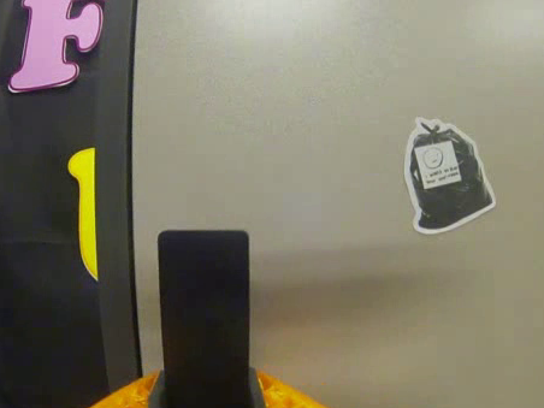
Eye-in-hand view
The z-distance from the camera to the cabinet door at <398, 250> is 6 inches.
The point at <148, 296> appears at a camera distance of 6 inches.
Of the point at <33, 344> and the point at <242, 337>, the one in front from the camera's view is the point at <242, 337>.
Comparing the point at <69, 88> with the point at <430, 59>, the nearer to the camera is the point at <430, 59>.
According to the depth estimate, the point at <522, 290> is 6 inches from the camera.
